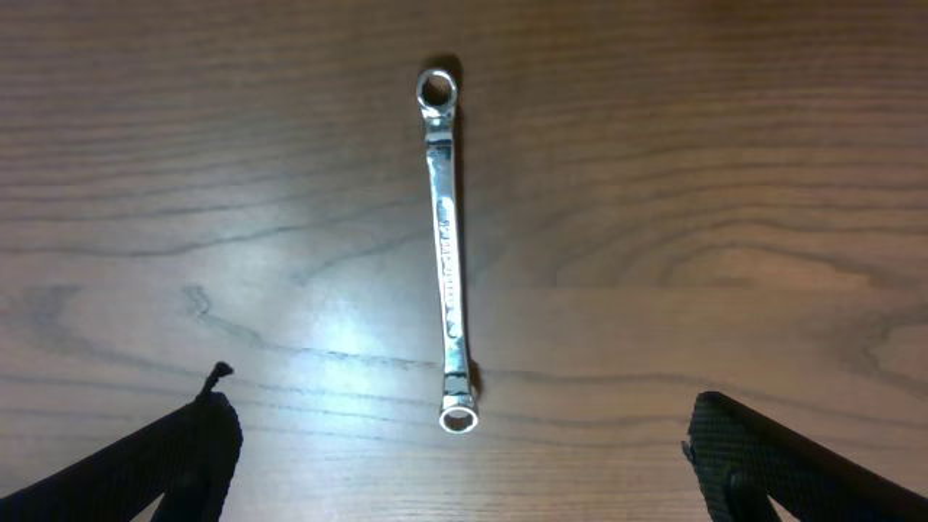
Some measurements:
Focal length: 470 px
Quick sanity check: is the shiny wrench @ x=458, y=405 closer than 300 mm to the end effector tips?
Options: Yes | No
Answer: Yes
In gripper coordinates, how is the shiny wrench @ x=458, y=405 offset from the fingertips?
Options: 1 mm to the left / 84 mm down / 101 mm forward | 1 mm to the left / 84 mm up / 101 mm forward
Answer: 1 mm to the left / 84 mm down / 101 mm forward
